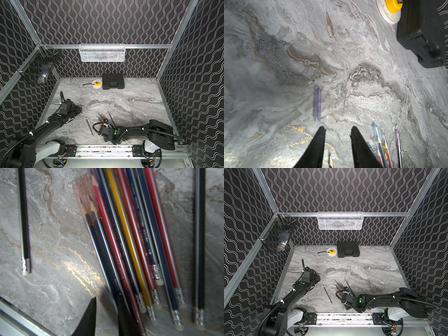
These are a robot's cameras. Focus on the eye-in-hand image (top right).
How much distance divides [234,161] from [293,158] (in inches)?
2.44

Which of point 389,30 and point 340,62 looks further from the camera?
point 389,30

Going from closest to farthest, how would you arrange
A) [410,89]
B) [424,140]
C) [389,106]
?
[389,106], [410,89], [424,140]

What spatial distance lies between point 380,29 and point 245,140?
13.29 inches

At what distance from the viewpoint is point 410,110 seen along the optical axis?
31.0 cm

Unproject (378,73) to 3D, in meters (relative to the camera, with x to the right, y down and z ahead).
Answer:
(0.109, -0.026, 0.238)

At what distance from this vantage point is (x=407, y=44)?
0.944 feet

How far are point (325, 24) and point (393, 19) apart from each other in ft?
0.776

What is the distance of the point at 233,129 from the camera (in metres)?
0.111

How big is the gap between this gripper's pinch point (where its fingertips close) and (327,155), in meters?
0.092

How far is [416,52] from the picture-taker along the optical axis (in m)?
0.352

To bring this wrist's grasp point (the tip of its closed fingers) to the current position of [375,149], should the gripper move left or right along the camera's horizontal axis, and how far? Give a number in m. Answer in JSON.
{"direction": "right", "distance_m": 0.086}

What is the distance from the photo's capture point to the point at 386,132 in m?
0.240

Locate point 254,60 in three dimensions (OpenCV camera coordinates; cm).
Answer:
(-10.4, -2.8, 12.2)

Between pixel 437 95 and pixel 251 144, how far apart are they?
67.3 centimetres

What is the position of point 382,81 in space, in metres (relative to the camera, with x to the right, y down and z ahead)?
(0.124, -0.006, 0.246)

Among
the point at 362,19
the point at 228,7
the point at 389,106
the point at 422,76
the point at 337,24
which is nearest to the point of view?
the point at 228,7

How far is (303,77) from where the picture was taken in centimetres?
14.9

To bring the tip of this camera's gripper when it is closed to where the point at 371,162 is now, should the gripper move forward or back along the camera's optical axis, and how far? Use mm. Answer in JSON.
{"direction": "back", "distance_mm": 40}

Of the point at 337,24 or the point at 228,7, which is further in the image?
the point at 337,24

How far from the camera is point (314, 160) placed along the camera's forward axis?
0.063m

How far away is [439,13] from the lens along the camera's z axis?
0.370 m

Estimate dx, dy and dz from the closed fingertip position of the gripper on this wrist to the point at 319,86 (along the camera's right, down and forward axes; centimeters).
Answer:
(-3.1, -4.3, 6.3)

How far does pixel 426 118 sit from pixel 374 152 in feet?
1.003

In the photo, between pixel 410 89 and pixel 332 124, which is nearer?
pixel 332 124

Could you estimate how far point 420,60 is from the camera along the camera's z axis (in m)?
0.355

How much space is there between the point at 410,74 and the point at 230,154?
0.452m
